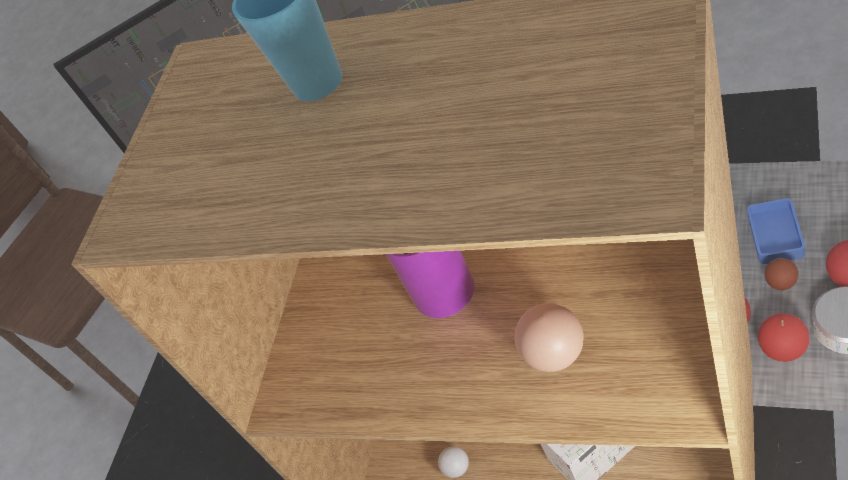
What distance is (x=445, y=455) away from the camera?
4.055 feet

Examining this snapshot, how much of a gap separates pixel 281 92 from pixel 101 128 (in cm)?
303.1

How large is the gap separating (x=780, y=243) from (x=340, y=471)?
0.67 metres

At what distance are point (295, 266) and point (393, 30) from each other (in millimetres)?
384

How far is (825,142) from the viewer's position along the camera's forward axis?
8.357ft

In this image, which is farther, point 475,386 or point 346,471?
point 346,471

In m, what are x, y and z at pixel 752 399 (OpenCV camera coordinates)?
(0.408, 0.198, 1.189)

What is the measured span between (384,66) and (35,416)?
240.2 cm

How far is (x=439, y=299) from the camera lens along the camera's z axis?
3.305 ft

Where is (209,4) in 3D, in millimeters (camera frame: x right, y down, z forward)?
(-294, -322, 1310)

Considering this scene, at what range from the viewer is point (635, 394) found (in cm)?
90.5

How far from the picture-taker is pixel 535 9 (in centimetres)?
81.0

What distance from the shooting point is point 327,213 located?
2.421ft

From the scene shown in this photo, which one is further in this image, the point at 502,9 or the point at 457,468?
the point at 457,468

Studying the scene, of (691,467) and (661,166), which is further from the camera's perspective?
(691,467)

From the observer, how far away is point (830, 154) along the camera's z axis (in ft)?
8.26

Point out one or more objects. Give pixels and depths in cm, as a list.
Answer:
- ball (453, 462): 122.9 cm

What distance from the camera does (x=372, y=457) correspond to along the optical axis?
131.4cm
